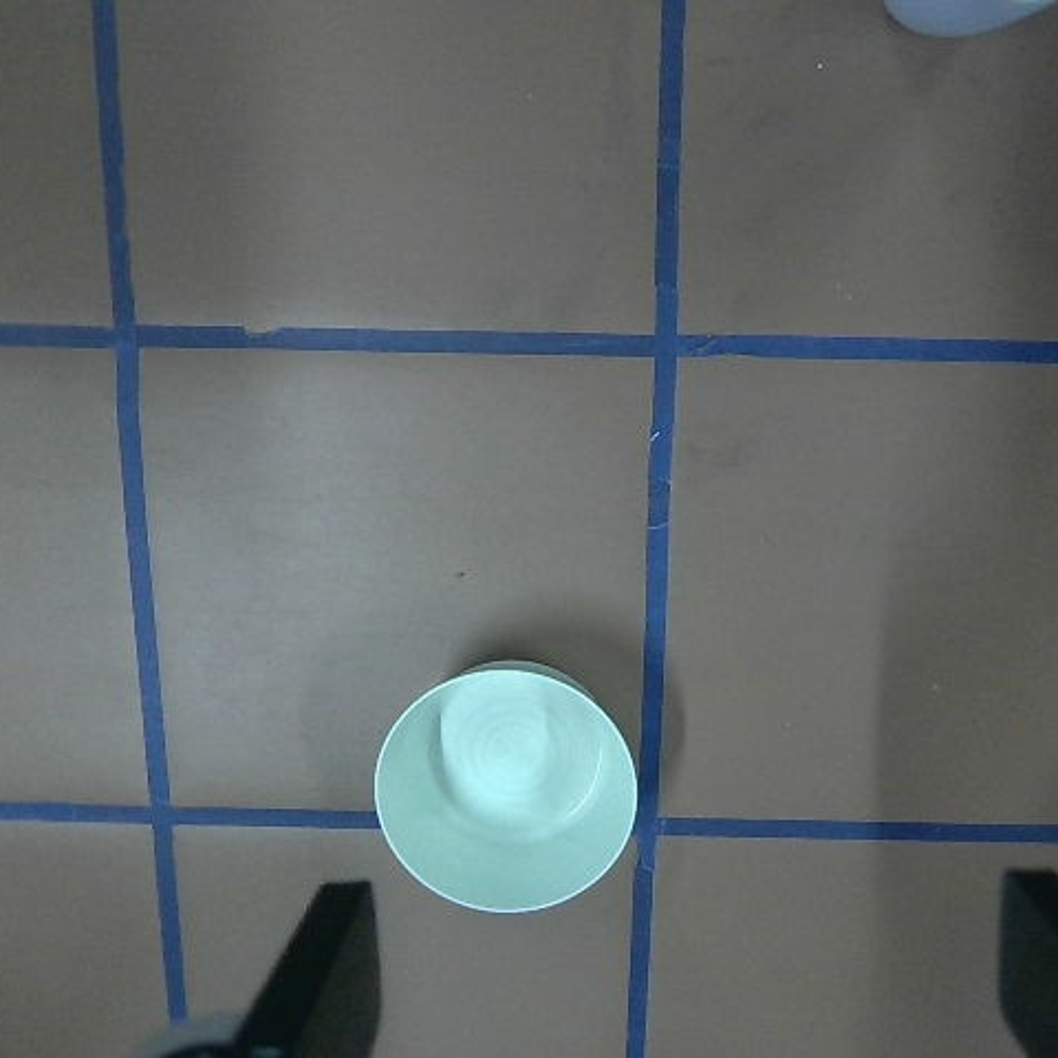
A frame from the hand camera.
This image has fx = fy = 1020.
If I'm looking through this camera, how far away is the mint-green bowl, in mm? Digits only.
510

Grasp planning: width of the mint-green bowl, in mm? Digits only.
115

